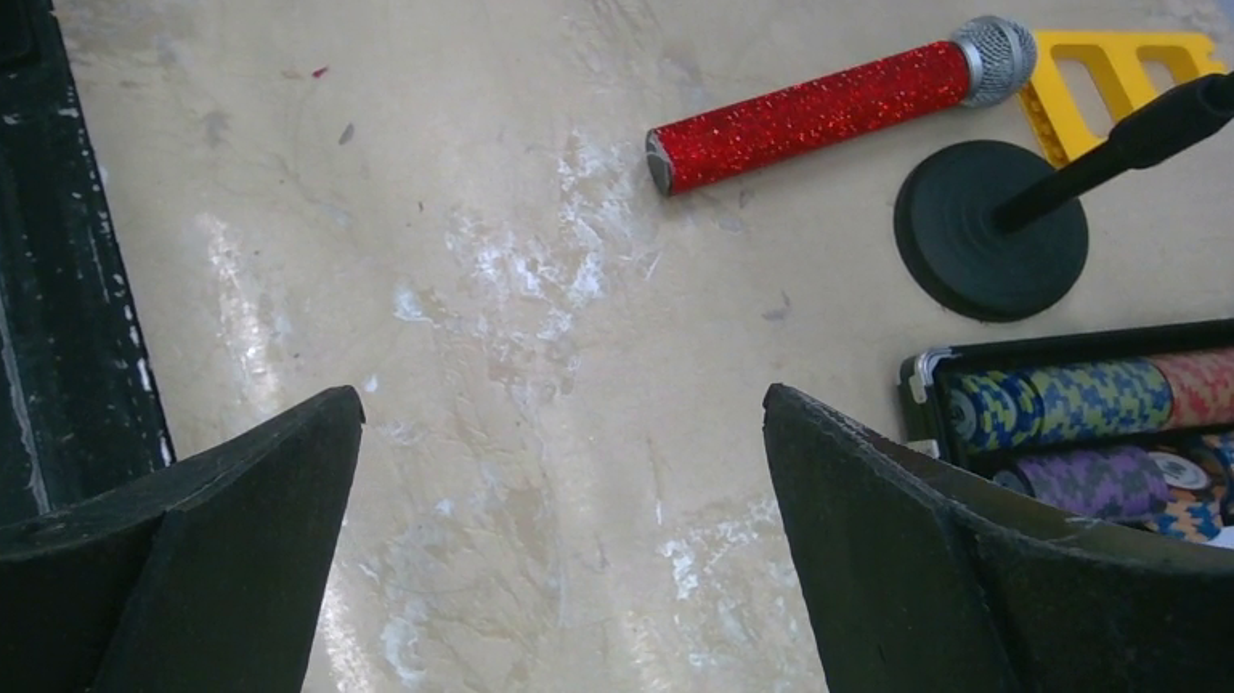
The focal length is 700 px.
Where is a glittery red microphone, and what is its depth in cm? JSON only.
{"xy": [966, 71], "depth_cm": 39.1}
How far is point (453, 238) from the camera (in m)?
0.40
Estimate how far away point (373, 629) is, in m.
0.35
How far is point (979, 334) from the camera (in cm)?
39.6
